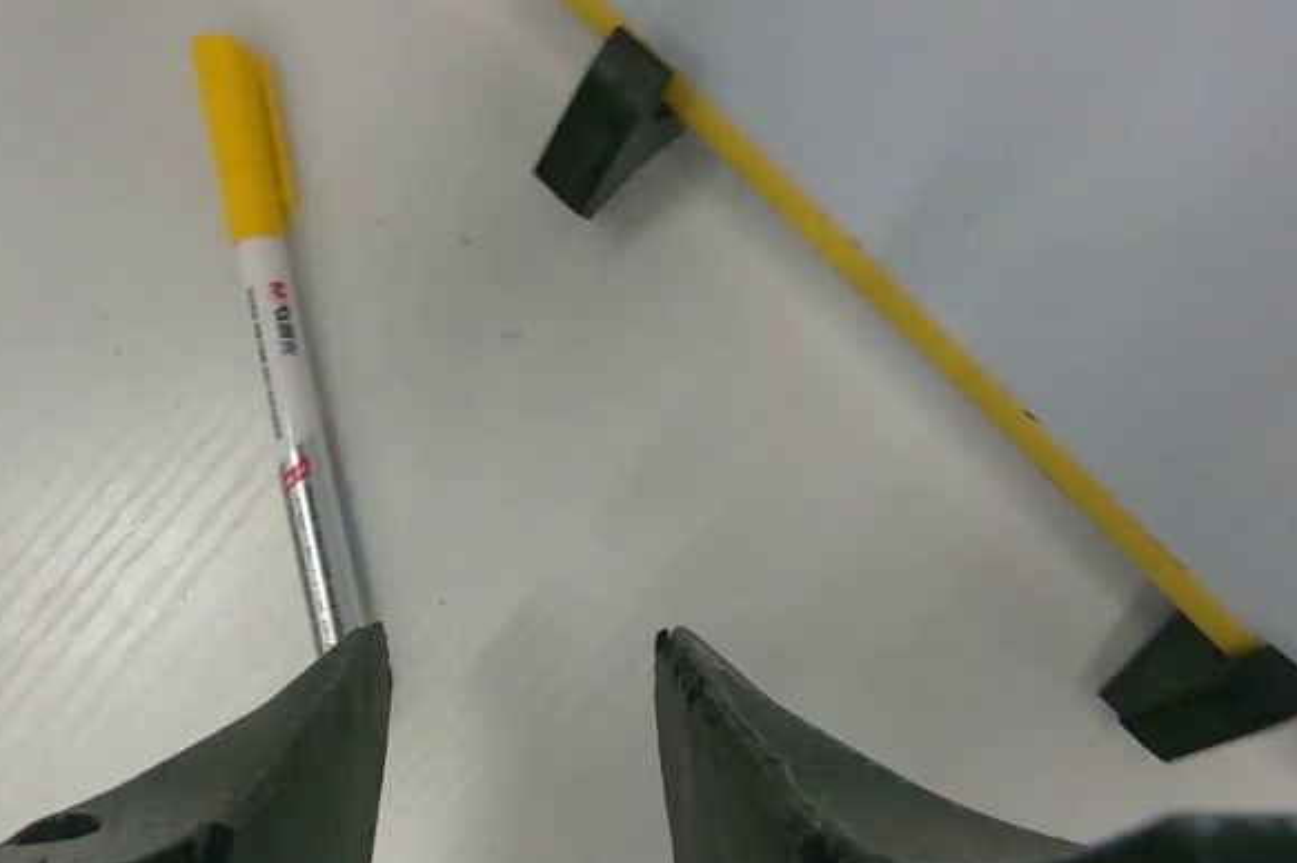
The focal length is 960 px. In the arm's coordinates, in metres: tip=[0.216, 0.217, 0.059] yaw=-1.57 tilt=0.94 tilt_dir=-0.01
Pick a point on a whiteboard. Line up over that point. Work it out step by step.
Whiteboard: pixel (1155, 187)
Spot straight below the gripper: (519, 630)
Error right in the image ≈ 0.093 m
Error up in the image ≈ 0.068 m
Image right, in the arm's axes = (cos(yaw), sin(yaw)) = (cos(-1.57), sin(-1.57)) = (0.001, -1.000)
Image up, in the arm's axes = (-sin(yaw), cos(yaw)) = (1.000, 0.001)
Move = error right × image right + error up × image up = 0.093 × (0.001, -1.000) + 0.068 × (1.000, 0.001) = (0.068, -0.093) m
Goal = tip + move = (0.216, 0.217) + (0.068, -0.093) = (0.284, 0.124) m
Distance to move = √(0.068² + (-0.093)²) = 0.115 m
Lined up already (within 0.02 m)? 0.115 ≥ 0.02, so no
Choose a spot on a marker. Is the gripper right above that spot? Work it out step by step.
Marker: pixel (232, 72)
Spot straight below the gripper: (519, 630)
Error right in the image ≈ -0.057 m
Error up in the image ≈ 0.111 m
Image right, in the arm's axes = (cos(yaw), sin(yaw)) = (cos(-1.57), sin(-1.57)) = (0.001, -1.000)
Image up, in the arm's axes = (-sin(yaw), cos(yaw)) = (1.000, 0.001)
Move = error right × image right + error up × image up = -0.057 × (0.001, -1.000) + 0.111 × (1.000, 0.001) = (0.111, 0.057) m
Goal = tip + move = (0.216, 0.217) + (0.111, 0.057) = (0.327, 0.274) m
Distance to move = √(0.111² + 0.057²) = 0.125 m
Lined up (within 0.02 m)? 0.125 ≥ 0.02, so no
